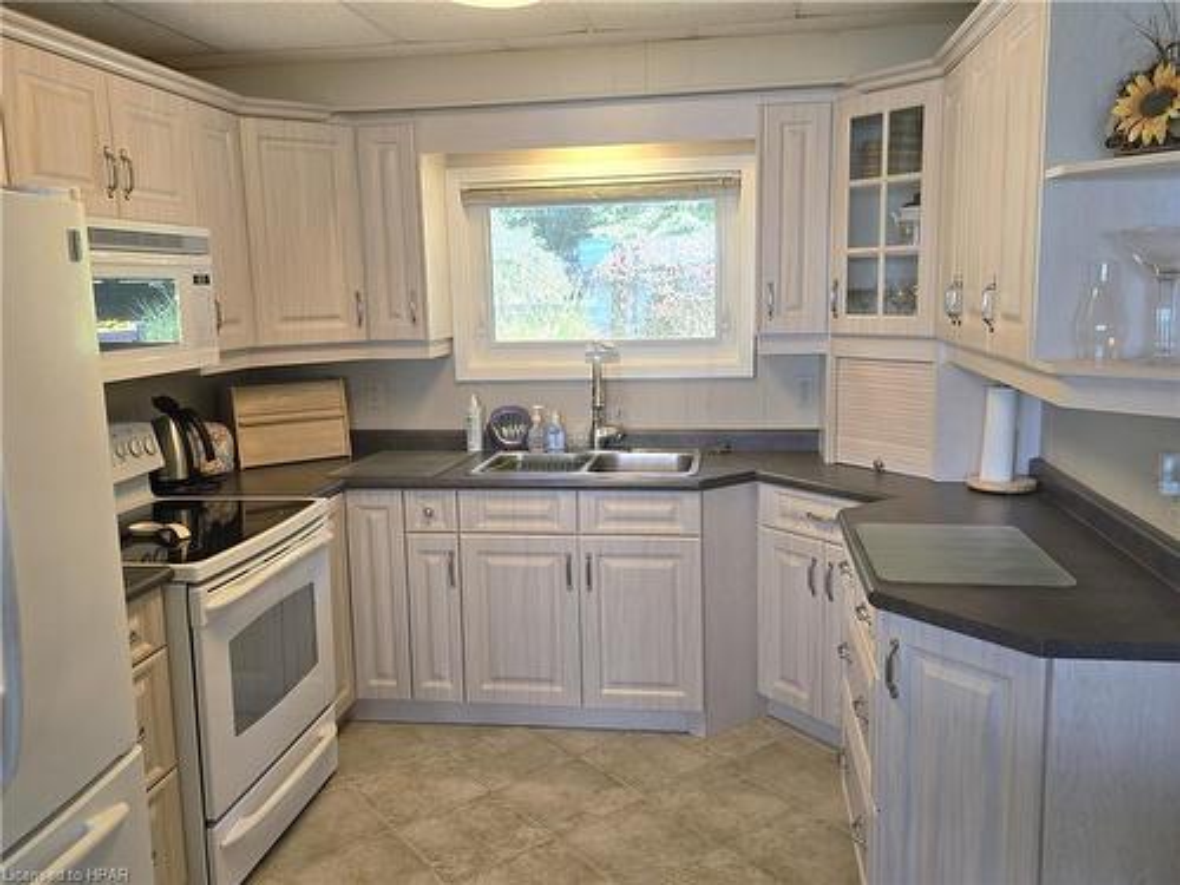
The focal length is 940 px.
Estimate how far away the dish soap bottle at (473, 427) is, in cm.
372.9
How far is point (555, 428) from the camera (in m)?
3.650
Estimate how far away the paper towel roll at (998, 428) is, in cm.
279.1
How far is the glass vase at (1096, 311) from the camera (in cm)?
189.9
